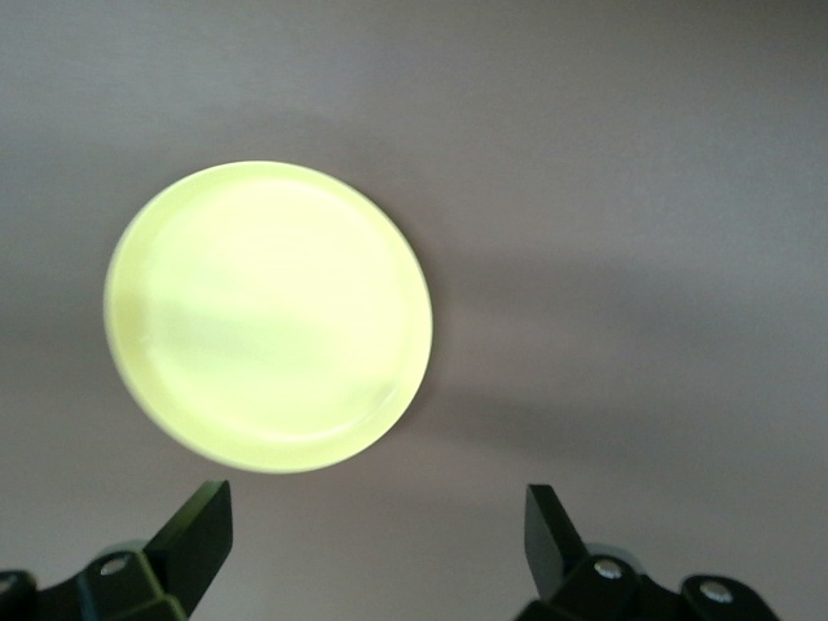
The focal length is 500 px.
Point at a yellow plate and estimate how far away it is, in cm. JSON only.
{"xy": [268, 307], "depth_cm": 29.7}
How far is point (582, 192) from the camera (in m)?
0.284
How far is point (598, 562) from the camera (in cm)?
10.8
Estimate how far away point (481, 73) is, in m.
0.269
